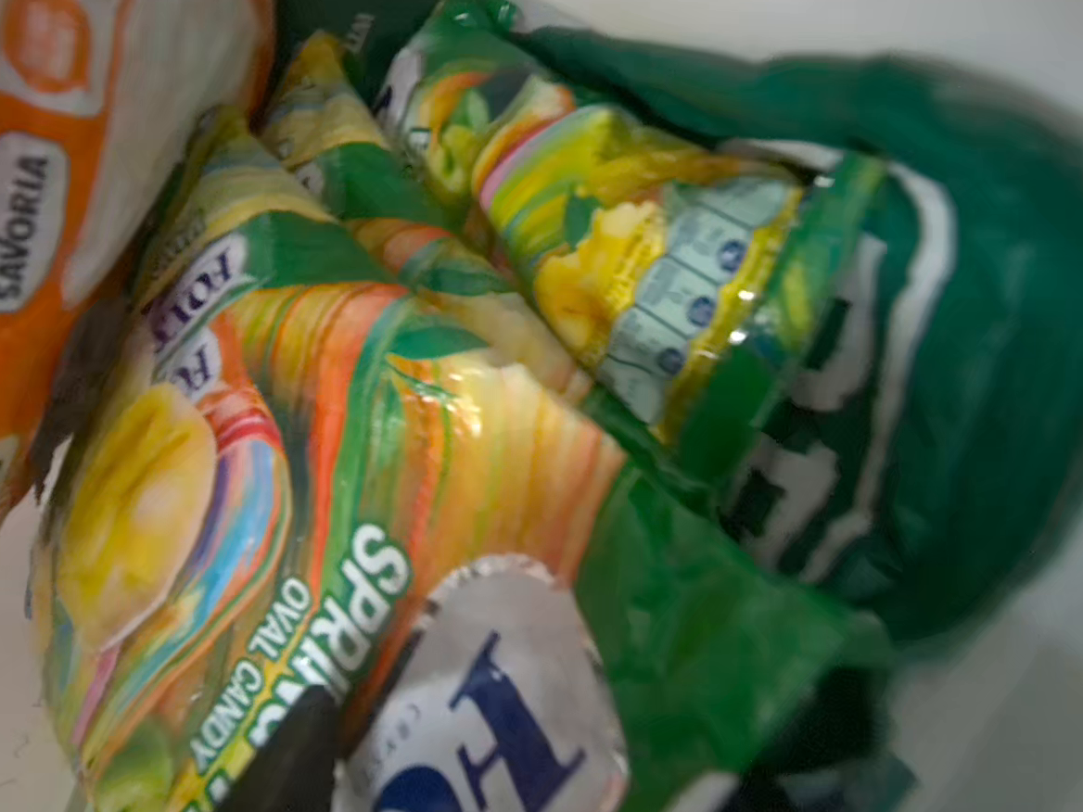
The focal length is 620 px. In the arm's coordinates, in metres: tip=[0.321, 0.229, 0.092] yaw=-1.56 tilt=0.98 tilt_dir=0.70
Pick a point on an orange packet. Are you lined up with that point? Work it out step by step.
Orange packet: at (8, 13)
Going straight down, the gripper lands at: (492, 720)
Error right in the picture ≈ -0.013 m
Error up in the picture ≈ 0.082 m
Picture right, in the arm's axes = (cos(yaw), sin(yaw)) = (cos(-1.56), sin(-1.56)) = (0.011, -1.000)
Picture up, in the arm's axes = (-sin(yaw), cos(yaw)) = (1.000, 0.011)
Move = error right × picture right + error up × picture up = -0.013 × (0.011, -1.000) + 0.082 × (1.000, 0.011) = (0.082, 0.014) m
New position = tip + move = (0.321, 0.229) + (0.082, 0.014) = (0.403, 0.243) m
Length of the move = √(0.082² + 0.014²) = 0.083 m
Lined up (within 0.02 m)? 0.083 ≥ 0.02, so no
